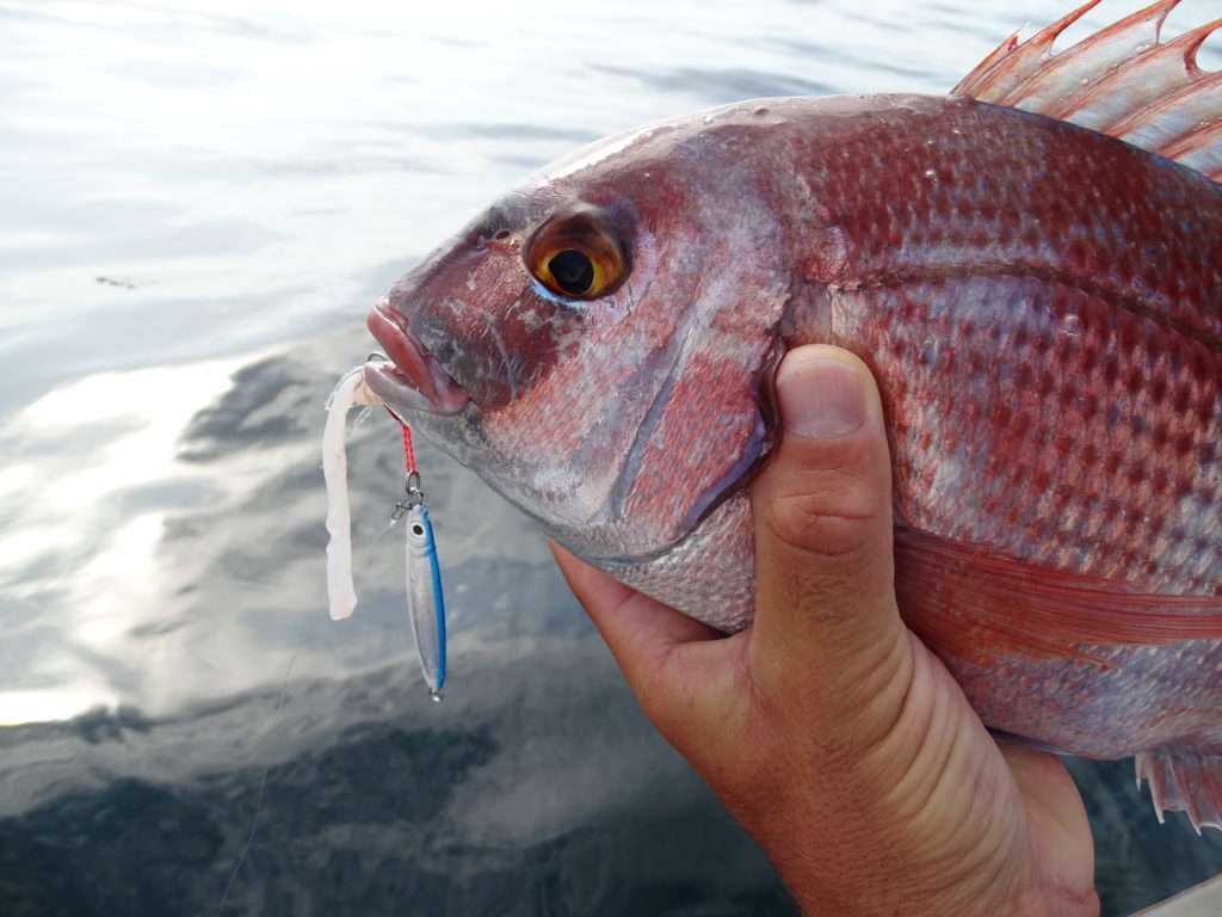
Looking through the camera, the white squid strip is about 0.259 meters away.
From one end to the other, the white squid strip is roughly 0.049 meters.
